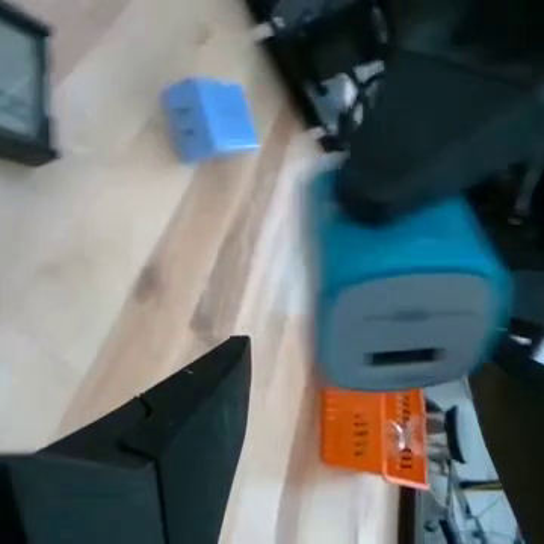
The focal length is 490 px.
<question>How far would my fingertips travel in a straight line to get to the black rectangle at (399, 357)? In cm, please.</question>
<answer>3.0 cm</answer>
